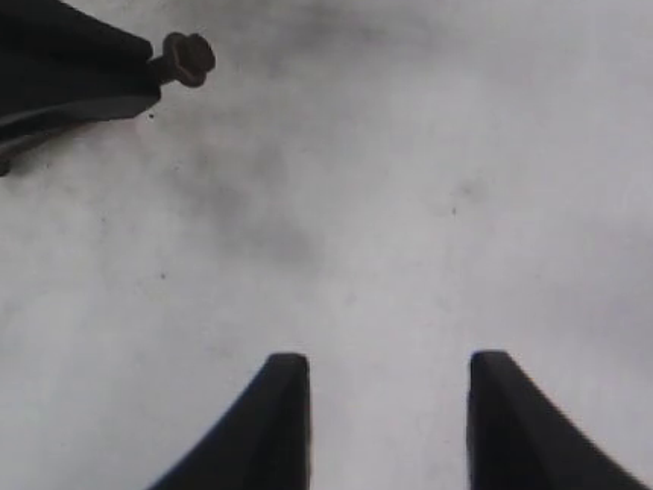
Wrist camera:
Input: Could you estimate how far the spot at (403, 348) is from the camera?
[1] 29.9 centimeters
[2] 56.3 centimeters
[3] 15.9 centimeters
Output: 1
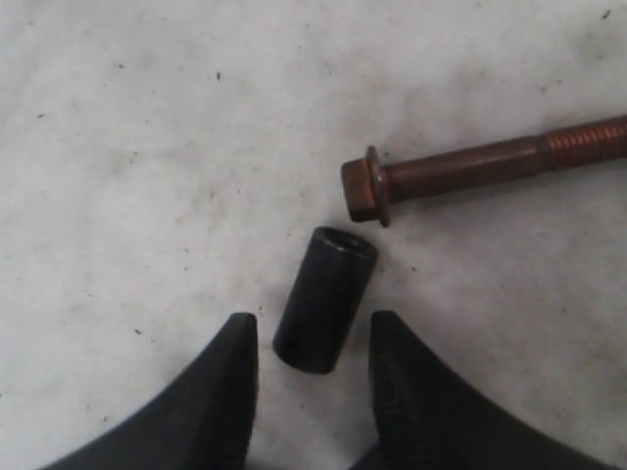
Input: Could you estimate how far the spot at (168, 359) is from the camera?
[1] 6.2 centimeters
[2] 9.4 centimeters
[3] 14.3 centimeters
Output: 3
